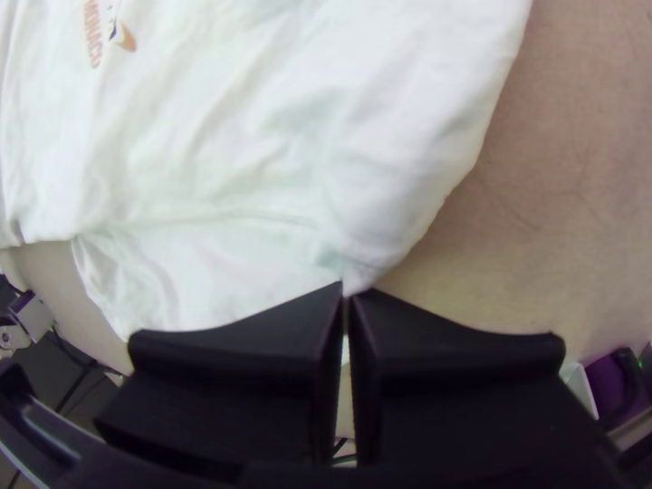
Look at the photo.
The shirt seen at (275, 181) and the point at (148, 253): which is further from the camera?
the point at (148, 253)
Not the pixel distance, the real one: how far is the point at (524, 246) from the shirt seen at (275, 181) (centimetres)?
9.6 cm
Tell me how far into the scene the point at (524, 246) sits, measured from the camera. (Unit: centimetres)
10.2 cm
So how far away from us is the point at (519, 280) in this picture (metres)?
0.111 m
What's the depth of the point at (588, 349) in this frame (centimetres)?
12.5 cm
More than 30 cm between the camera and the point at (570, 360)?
no
